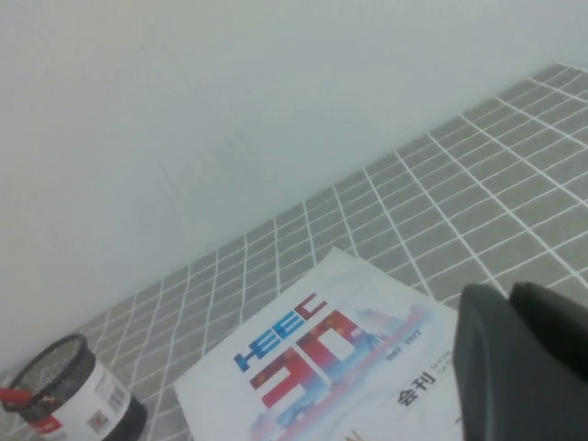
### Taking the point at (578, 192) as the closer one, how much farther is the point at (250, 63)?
Something like 22.4 centimetres.

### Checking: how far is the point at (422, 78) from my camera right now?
Looks like 68.1 centimetres.

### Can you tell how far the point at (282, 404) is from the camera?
Looks like 42.3 centimetres.

